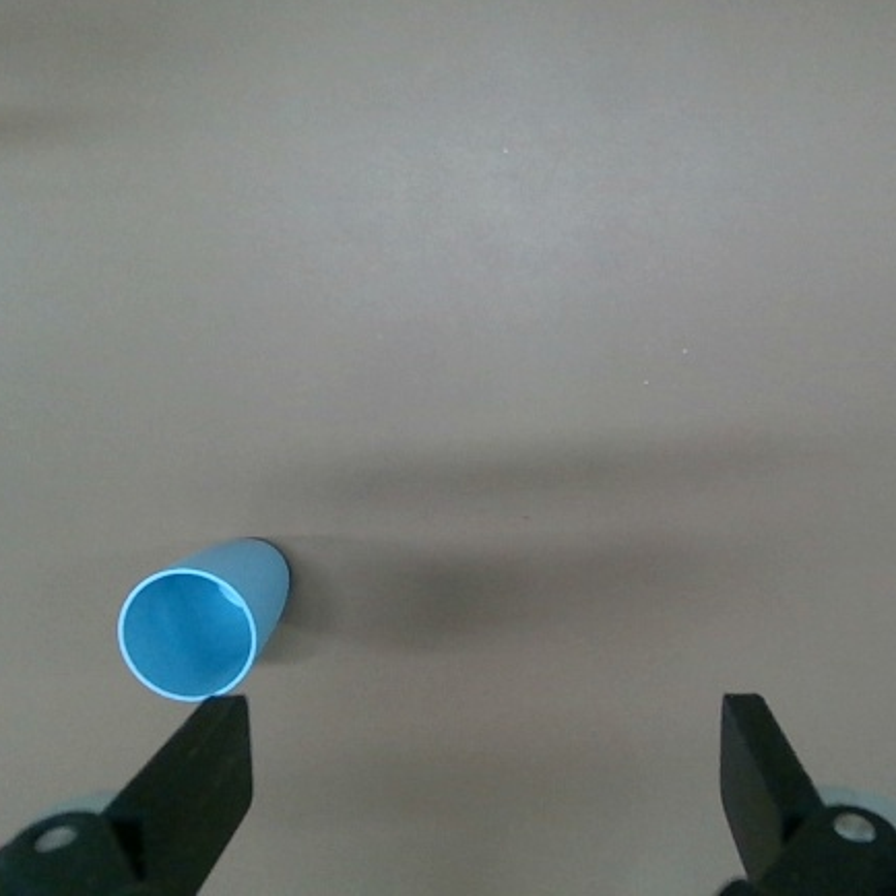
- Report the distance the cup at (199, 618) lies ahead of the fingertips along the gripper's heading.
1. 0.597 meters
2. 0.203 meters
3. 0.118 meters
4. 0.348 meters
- 4
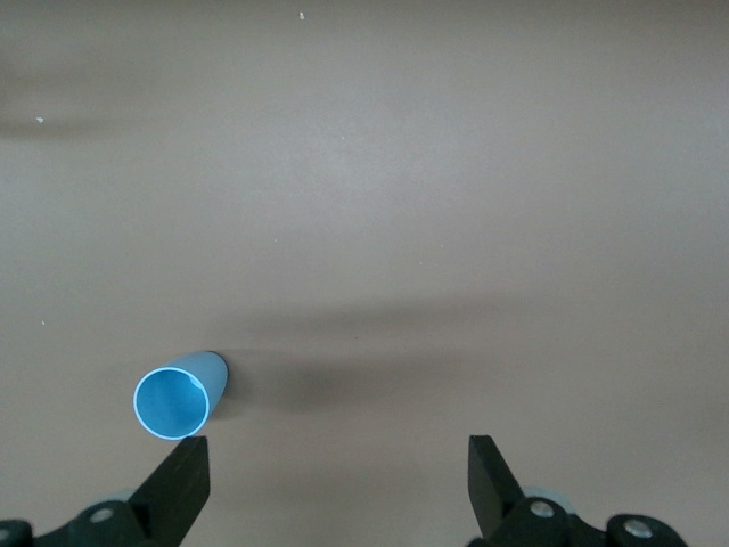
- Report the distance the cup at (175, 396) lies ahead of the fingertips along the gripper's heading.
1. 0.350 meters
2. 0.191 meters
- 1
